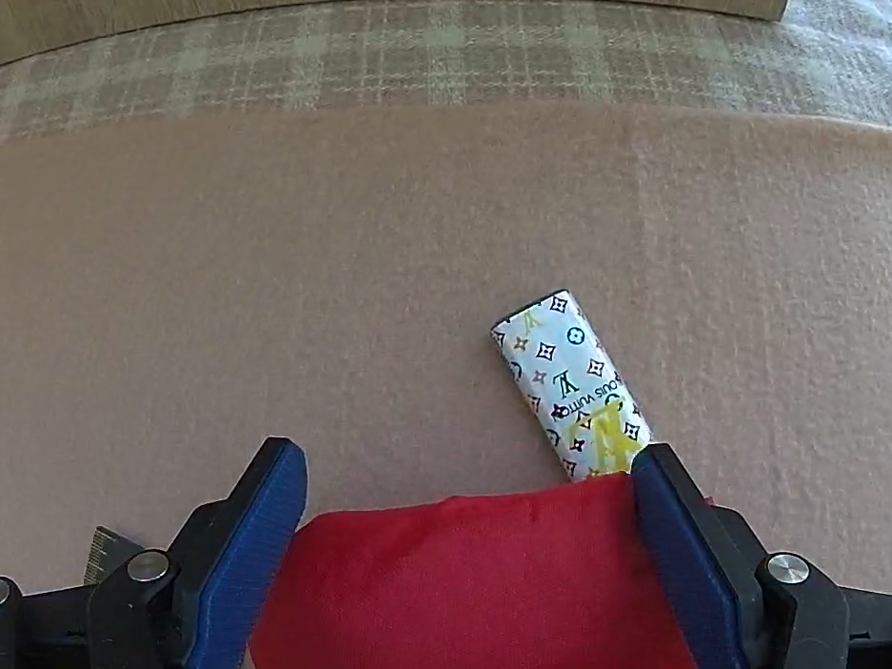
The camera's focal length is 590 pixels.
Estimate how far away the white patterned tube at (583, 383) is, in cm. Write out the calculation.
Physical span ≈ 2.3 cm
Opposite edges: (533, 414), (614, 366)
Span in pixels = √((614 − 533)² + (414 − 366)²) = 94 px
Depth = focal length × physical span ÷ span in pixels = 590 × 2.3 ÷ 94 = 14.4 cm
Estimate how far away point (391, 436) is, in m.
0.14
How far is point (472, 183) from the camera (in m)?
0.16
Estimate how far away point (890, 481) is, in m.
0.12
